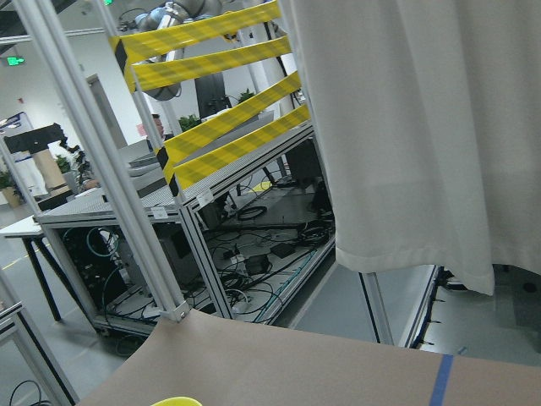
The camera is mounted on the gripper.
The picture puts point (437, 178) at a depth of 89 cm.
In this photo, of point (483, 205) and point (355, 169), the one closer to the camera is point (483, 205).
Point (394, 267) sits 106 cm from the camera.
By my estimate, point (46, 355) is 102 cm from the camera.
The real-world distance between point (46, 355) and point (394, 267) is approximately 95 cm.
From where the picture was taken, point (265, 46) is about 202 cm away.
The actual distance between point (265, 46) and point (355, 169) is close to 127 cm.
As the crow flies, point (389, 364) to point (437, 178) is 58 cm.
